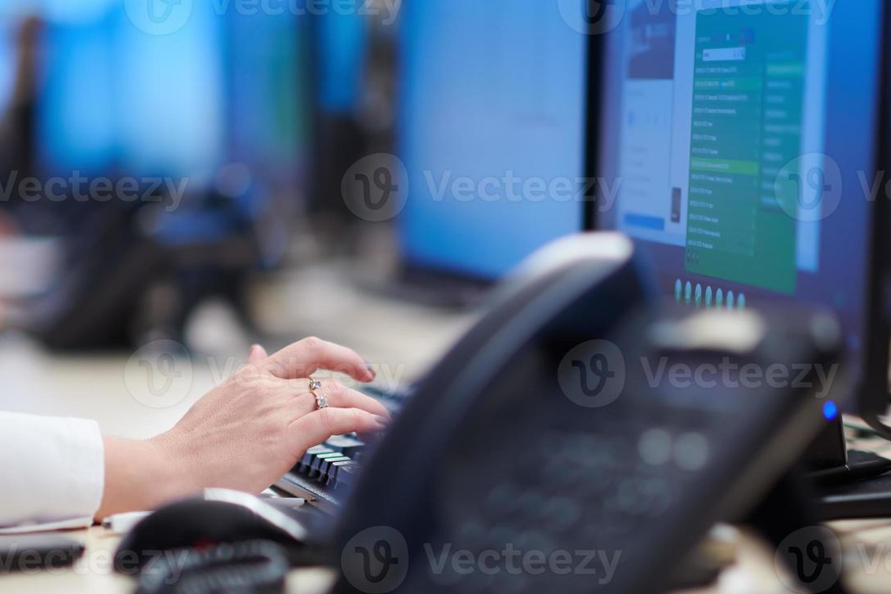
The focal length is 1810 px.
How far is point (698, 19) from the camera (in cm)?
113.6
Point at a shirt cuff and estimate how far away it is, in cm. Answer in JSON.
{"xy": [40, 473], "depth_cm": 104.0}
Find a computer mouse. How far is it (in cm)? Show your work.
Pixel: (211, 530)
Endpoints: (120, 543), (297, 520)
Span in the image = sqrt((297 - 120)^2 + (543 - 520)^2) = 178 px
True span: about 8.8 cm
Distance = focal length * true span / span in the image = 1810 * 8.8 / 178 = 89.5 cm
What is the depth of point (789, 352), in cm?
77.2
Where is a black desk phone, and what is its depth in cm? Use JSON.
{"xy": [574, 459], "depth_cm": 79.9}
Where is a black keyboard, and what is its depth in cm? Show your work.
Pixel: (334, 464)
Endpoints: (303, 498), (403, 389)
Span in the image = sqrt((403 - 303)^2 + (498 - 389)^2) = 148 px
True span: about 8.9 cm
Distance = focal length * true span / span in the image = 1810 * 8.9 / 148 = 108.8 cm
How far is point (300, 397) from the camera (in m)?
1.130
